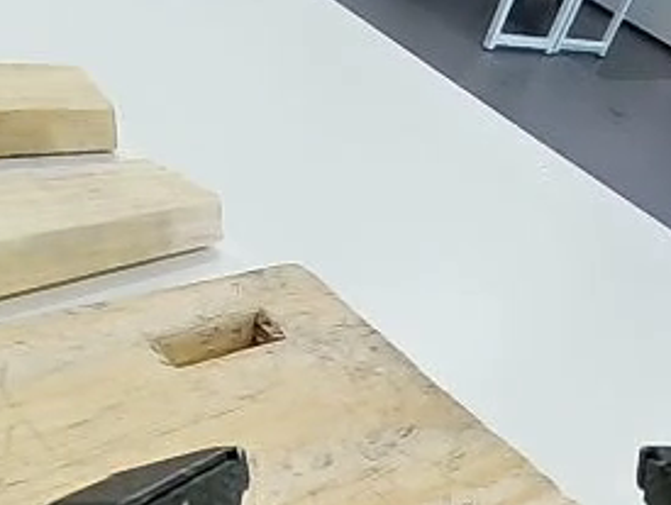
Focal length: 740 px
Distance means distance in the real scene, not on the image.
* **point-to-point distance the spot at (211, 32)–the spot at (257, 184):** 17.3 cm
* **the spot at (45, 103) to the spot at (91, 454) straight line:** 18.0 cm
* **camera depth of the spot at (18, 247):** 24.0 cm
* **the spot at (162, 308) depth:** 22.0 cm
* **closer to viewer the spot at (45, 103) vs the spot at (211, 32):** the spot at (45, 103)
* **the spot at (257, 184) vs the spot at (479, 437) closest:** the spot at (479, 437)
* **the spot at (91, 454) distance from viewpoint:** 16.9 cm
